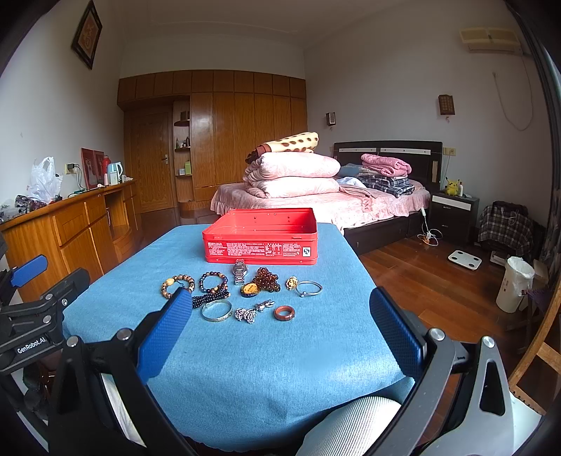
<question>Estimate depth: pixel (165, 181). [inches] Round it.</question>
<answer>~140 in</answer>
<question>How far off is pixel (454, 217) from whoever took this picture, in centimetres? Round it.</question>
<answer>~158 cm</answer>
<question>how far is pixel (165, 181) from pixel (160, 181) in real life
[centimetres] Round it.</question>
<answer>~11 cm</answer>
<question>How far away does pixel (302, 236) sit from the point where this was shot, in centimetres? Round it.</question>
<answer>~42 cm</answer>
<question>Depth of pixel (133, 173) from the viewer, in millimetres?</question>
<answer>~3252 mm</answer>
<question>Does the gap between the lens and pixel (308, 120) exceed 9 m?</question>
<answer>nope</answer>
